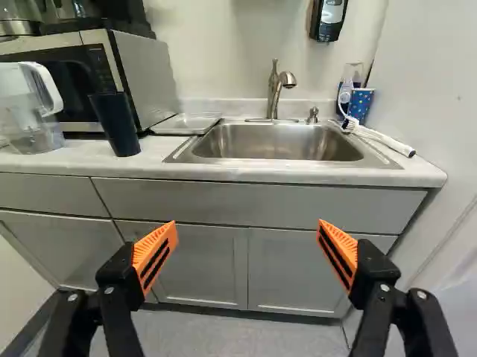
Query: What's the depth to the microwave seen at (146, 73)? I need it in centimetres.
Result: ~59.1 centimetres.
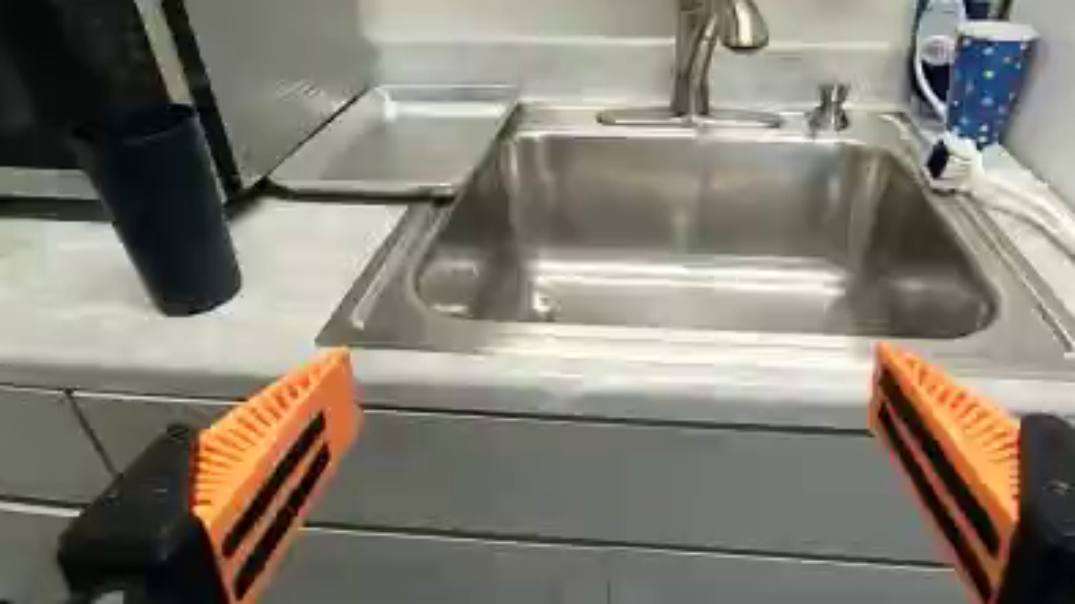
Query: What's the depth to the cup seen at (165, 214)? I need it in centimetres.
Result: ~47.9 centimetres.
